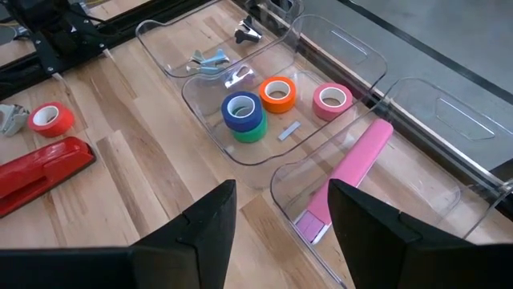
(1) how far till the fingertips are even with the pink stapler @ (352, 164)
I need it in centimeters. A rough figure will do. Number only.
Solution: 19
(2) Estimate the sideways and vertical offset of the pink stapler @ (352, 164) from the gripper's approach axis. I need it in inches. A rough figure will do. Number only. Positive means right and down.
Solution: [+4, +3]
